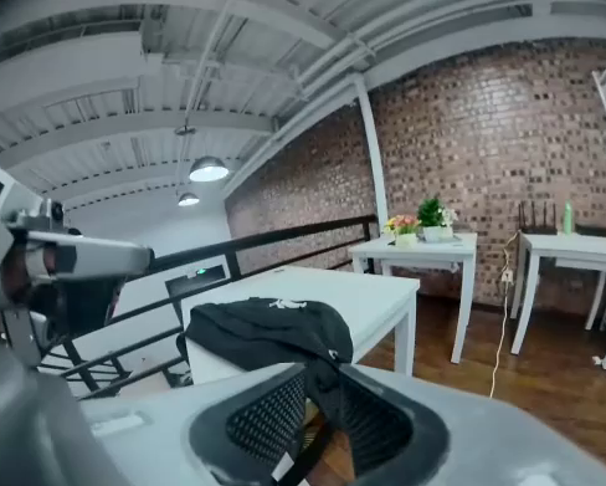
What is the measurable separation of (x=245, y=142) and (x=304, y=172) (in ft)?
6.271

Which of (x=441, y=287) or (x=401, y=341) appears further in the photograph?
(x=441, y=287)

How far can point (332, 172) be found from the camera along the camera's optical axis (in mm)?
2416

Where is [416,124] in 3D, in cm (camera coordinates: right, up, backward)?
(103.5, 115.5, -146.9)

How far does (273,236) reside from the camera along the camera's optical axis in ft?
4.232

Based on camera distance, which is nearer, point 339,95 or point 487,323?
point 487,323

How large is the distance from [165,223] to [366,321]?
234.50 inches

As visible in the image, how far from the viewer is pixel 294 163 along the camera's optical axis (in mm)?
2980

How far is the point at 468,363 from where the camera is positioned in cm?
77.3

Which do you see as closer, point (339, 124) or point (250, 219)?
point (339, 124)

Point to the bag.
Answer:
(270, 323)

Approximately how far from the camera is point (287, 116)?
9.977ft

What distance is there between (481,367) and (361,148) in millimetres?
2297

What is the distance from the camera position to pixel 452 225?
1388mm

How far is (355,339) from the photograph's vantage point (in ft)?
1.049

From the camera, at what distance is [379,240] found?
4.683 ft

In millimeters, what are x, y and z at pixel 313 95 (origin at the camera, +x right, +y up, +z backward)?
(99, 1955, -2184)

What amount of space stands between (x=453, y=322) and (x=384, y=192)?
138.6 cm
